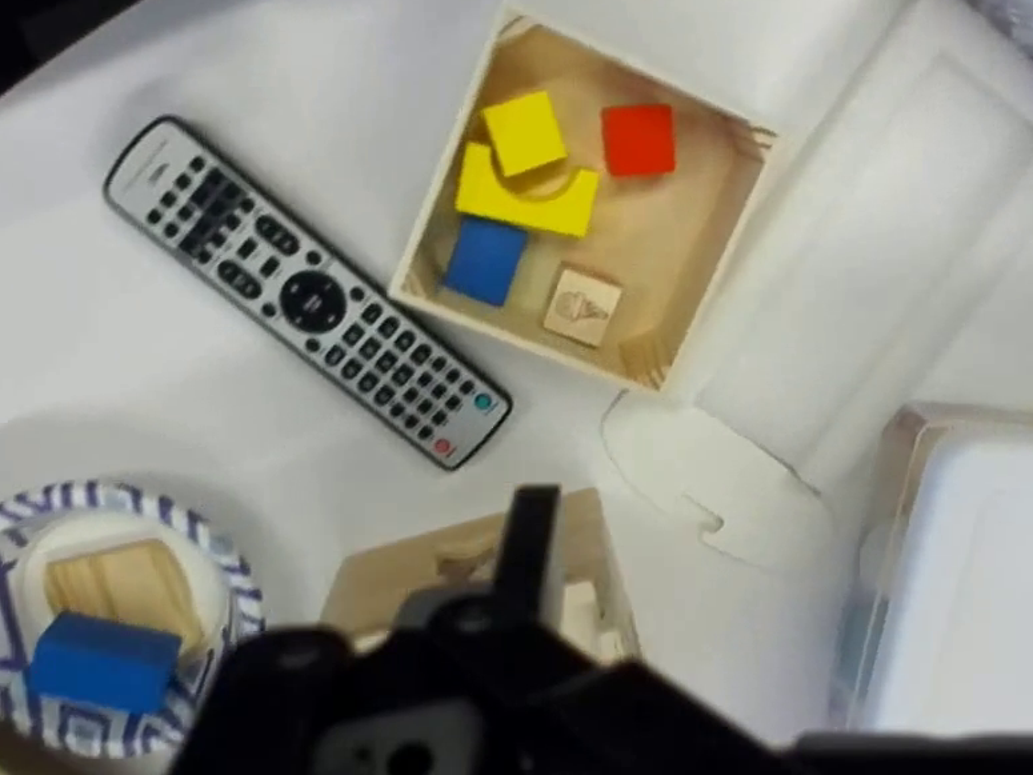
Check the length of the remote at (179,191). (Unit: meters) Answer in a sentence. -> The longest side of the remote at (179,191) is approximately 0.206 meters.
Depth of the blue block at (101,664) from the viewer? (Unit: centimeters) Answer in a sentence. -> Looking through the camera, the blue block at (101,664) is about 47.8 centimeters away.
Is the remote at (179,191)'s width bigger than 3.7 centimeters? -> Yes.
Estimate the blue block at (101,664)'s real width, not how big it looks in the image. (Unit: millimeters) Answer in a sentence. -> The blue block at (101,664) measures 39 millimeters across.
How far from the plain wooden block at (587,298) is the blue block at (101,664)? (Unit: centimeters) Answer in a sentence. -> In the real scene, the blue block at (101,664) and the plain wooden block at (587,298) are separated by 29.7 centimeters, point to point.
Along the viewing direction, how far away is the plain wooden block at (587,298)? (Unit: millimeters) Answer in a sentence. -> The plain wooden block at (587,298) sits 466 millimeters from the camera.
